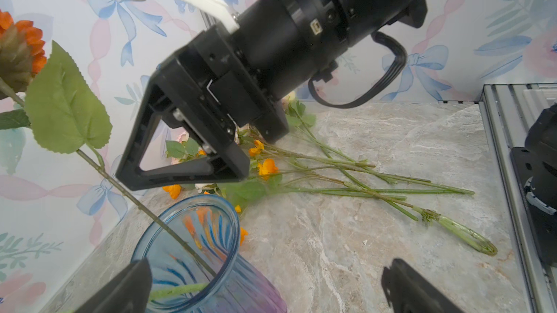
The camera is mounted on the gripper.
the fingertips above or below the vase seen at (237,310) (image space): above
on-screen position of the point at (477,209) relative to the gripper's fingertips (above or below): above
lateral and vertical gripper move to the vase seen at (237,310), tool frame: left by 2.7 cm, then down by 16.8 cm
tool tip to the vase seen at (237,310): 18.9 cm
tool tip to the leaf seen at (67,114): 23.7 cm
